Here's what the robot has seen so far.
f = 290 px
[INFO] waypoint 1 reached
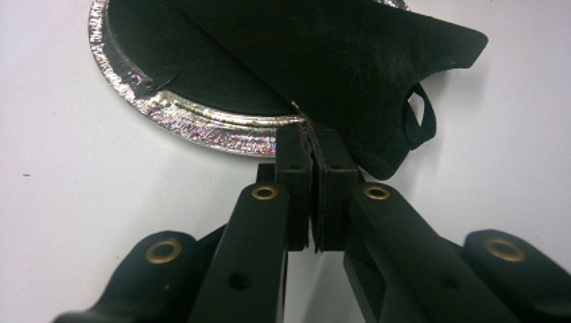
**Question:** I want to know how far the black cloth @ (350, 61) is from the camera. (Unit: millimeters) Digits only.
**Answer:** 107

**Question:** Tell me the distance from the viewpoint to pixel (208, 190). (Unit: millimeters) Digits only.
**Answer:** 114

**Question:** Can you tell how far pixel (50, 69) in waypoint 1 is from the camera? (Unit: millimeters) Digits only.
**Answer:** 152

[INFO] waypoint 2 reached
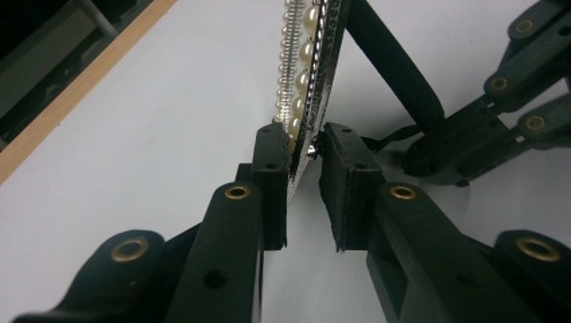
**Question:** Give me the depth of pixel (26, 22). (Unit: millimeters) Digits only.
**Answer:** 1313

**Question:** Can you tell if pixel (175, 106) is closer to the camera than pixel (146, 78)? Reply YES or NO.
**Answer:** YES

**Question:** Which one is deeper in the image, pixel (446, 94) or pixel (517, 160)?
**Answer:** pixel (446, 94)

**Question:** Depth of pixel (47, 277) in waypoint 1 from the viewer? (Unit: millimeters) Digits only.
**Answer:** 107

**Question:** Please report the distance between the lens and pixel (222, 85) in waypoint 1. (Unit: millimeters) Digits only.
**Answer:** 116

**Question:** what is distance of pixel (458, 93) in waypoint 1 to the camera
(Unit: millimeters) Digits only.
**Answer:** 119

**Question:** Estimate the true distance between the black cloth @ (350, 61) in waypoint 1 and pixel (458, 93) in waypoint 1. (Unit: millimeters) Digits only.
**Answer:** 49

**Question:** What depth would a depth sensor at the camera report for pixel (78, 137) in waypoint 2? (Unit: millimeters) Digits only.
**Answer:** 293

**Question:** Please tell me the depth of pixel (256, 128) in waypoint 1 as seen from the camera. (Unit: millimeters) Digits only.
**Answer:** 106

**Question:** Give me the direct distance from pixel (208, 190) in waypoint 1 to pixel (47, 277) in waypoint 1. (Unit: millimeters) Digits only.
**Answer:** 66

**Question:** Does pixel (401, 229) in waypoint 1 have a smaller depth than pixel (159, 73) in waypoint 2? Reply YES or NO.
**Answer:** YES

